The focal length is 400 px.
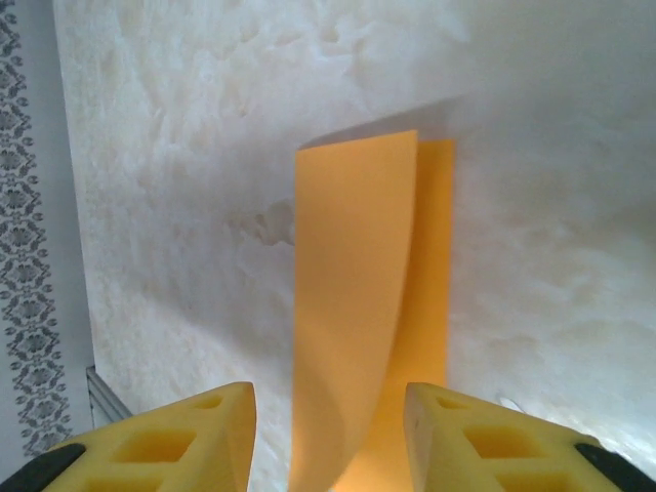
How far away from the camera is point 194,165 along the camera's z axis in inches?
12.57

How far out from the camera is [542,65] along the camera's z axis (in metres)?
0.132

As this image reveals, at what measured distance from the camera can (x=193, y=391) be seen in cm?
37.8

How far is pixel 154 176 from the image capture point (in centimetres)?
38.0

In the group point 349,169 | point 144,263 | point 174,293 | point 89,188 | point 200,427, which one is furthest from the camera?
point 89,188

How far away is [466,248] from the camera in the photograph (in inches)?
6.32

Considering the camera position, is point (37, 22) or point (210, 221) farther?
point (37, 22)

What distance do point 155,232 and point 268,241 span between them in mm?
191

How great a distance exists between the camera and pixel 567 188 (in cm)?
13.2

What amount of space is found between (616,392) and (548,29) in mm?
120

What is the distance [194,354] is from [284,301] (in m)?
0.159

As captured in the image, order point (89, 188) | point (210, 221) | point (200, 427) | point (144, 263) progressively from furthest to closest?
point (89, 188), point (144, 263), point (210, 221), point (200, 427)

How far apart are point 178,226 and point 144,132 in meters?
0.107

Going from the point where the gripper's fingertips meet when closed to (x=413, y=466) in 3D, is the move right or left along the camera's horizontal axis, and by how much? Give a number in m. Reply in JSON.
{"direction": "right", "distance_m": 0.018}

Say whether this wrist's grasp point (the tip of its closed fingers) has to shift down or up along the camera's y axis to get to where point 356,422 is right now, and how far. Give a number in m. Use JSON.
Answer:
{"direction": "down", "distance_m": 0.057}

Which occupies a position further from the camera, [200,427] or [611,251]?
[611,251]

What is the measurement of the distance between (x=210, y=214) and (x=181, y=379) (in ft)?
0.607

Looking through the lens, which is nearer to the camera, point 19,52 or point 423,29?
point 423,29

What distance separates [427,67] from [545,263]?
90 mm

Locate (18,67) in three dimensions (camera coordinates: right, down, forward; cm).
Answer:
(-47.5, -28.2, 61.4)

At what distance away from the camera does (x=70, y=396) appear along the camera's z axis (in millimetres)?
699

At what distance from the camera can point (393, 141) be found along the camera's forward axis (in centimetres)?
17.8

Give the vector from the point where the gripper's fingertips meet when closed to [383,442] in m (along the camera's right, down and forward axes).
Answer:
(0.028, 0.062, 0.110)

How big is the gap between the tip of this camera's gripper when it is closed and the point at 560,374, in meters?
0.095

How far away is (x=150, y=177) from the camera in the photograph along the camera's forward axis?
15.33 inches

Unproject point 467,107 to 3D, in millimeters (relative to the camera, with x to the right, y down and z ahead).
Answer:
(53, -55, 153)

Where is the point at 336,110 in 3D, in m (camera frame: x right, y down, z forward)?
(0.004, -0.070, 0.201)
